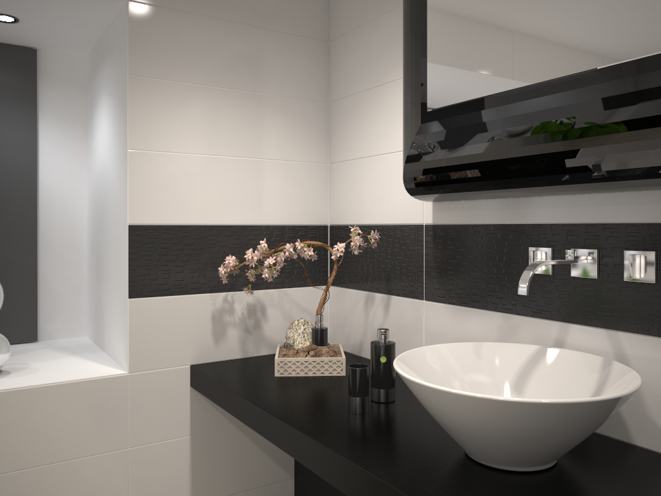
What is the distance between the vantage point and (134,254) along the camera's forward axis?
85.0 inches

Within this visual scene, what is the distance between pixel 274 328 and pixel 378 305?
0.48 meters

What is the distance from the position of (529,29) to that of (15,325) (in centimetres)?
251

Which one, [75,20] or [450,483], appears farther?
[75,20]

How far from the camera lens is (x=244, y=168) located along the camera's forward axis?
7.88ft

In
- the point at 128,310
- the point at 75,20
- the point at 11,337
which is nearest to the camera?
the point at 128,310

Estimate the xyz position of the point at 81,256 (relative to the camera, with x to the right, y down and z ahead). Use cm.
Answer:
(-124, 14, 284)

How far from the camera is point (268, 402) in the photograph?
179cm

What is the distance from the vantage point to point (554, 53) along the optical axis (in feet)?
4.37

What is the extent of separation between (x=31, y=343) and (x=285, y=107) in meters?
1.63

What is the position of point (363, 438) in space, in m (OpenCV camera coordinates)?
(0.09, 0.54, 1.48)

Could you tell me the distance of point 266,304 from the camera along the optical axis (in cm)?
246

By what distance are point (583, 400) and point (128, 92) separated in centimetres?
183

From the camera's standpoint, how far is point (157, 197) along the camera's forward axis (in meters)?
2.21

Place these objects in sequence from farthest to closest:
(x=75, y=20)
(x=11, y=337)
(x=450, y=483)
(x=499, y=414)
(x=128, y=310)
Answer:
(x=11, y=337) → (x=75, y=20) → (x=128, y=310) → (x=450, y=483) → (x=499, y=414)

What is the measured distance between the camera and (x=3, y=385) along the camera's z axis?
1972 millimetres

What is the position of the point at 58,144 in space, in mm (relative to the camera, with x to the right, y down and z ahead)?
(-1325, -413, 2786)

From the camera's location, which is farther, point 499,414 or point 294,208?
point 294,208

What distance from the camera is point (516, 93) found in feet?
4.69

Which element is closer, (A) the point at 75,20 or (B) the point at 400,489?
(B) the point at 400,489

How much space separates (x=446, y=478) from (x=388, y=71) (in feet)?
5.08

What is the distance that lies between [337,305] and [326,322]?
0.35 ft

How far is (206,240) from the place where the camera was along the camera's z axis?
2311 mm
